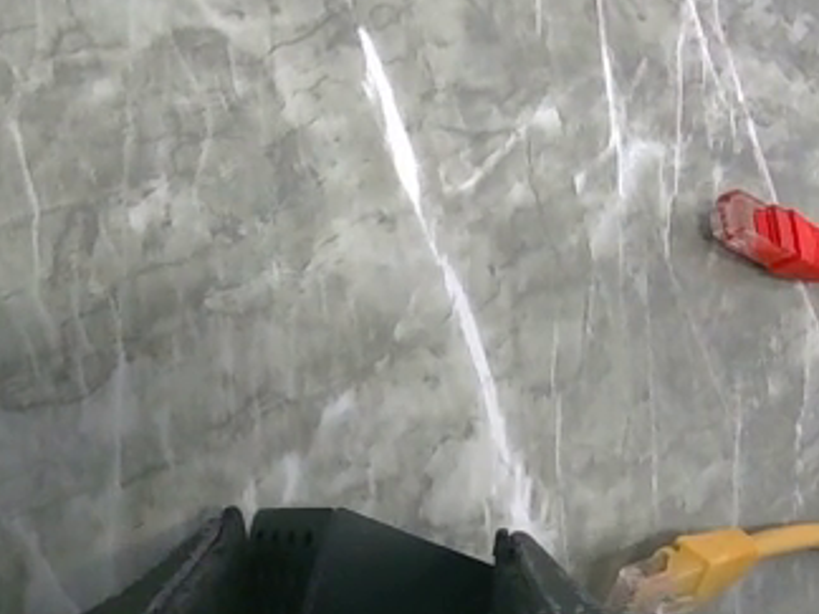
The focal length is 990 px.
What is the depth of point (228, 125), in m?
0.16
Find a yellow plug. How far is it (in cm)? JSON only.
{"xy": [693, 569], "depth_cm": 20.2}
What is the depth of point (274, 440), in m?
0.16
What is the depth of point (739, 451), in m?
0.23
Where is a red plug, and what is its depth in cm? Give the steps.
Position in the image: (764, 233)
Edge pixels: (760, 267), (794, 210)
Size in pixels = sqrt((794 - 760)**2 + (267 - 210)**2) = 66 px
Physical size ~ 1.6 cm
Depth = focal length * physical size / size in pixels = 990 * 1.6 / 66 = 24.0 cm
